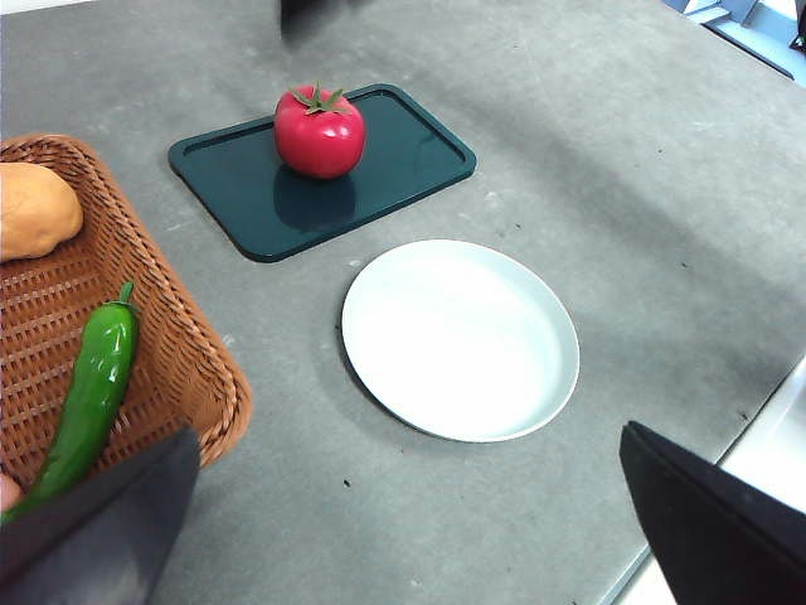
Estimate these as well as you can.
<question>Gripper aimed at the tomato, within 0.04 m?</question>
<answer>nope</answer>
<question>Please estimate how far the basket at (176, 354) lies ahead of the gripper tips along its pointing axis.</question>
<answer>Depth-wise, along the approach, the basket lies in front of the fingers by 0.220 m.</answer>
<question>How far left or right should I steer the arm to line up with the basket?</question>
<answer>Compared with the fingertips, the basket sits off to the side by 0.149 m to the left.</answer>
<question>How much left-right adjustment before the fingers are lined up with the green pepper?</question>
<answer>The left/right displacement of the green pepper relative to the tool tip is 0.192 m to the left.</answer>
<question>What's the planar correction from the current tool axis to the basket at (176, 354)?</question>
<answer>In the gripper frame, pointing the fingers straight at the basket at (176, 354) calls for a shift of 0.149 m to the left and 0.085 m down.</answer>
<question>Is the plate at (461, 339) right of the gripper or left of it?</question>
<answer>In this image, the plate sits on the gripper's right.</answer>
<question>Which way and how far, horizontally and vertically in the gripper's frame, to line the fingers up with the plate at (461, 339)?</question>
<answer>To line the gripper up with the plate at (461, 339) in its own frame, it should move 0.038 m to the right and 0.115 m down.</answer>
